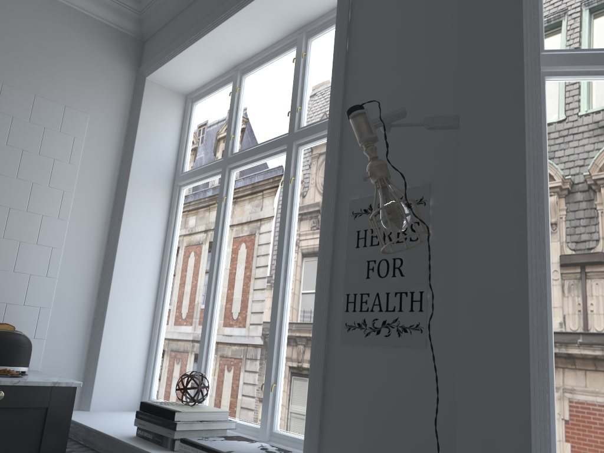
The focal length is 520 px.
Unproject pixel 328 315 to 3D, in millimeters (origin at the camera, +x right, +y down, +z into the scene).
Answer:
(84, 285, 1667)

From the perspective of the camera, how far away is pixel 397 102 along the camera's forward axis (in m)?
1.66

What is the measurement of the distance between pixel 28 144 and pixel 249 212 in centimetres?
131

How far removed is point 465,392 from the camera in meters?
0.99

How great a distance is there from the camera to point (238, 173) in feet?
9.60

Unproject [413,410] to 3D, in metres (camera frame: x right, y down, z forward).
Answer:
(0.29, 0.48, 1.37)

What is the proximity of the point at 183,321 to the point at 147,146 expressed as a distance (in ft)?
3.70

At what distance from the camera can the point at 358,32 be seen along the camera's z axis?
1873mm

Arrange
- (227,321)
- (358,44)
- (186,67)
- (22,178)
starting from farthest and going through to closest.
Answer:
(186,67) → (22,178) → (227,321) → (358,44)

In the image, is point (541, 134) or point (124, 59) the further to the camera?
point (124, 59)

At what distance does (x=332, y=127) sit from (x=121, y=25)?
7.10 feet

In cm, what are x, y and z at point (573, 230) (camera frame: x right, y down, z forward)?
(85, 1, 164)

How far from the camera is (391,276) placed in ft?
4.98

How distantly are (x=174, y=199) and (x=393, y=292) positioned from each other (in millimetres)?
2172

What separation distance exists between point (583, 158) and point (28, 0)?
9.85 feet

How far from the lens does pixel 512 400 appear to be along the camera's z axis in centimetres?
97

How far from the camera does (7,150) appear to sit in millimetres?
2831

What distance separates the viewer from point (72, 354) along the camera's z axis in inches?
115

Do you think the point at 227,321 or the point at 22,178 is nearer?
the point at 227,321

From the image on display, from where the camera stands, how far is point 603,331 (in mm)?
1552

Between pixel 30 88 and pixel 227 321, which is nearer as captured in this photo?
pixel 227 321

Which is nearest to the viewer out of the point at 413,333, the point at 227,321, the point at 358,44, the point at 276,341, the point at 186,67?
the point at 413,333

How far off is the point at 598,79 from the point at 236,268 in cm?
181
